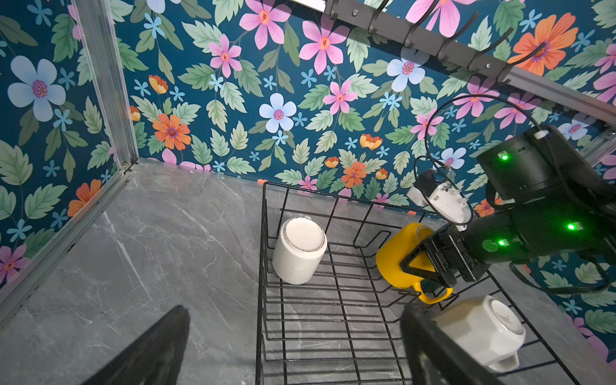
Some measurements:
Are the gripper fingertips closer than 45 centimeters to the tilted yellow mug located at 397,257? Yes.
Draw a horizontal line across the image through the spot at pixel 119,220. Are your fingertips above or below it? Below.
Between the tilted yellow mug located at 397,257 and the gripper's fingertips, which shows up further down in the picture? The gripper's fingertips.
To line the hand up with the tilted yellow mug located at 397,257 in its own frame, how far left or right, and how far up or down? 16.5 centimeters to the right / 16.1 centimeters down.
